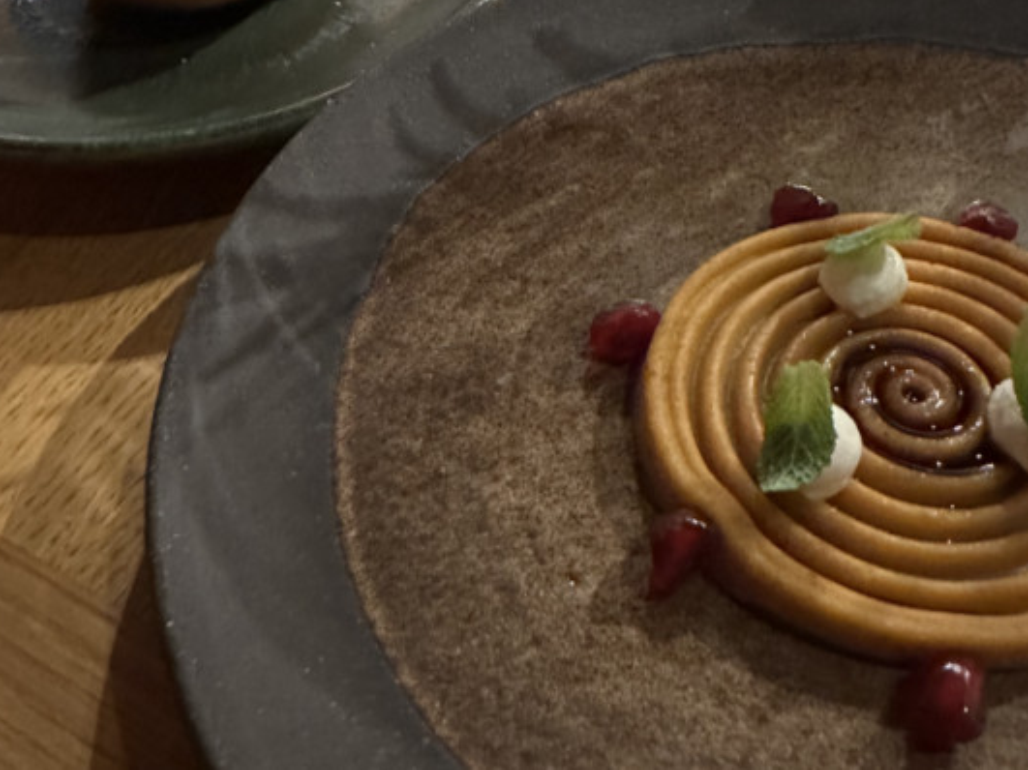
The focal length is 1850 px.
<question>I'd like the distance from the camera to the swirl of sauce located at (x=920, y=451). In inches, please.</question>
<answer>11.1 in</answer>
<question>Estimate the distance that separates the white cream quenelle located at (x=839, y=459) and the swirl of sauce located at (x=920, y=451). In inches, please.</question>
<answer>0.6 in</answer>
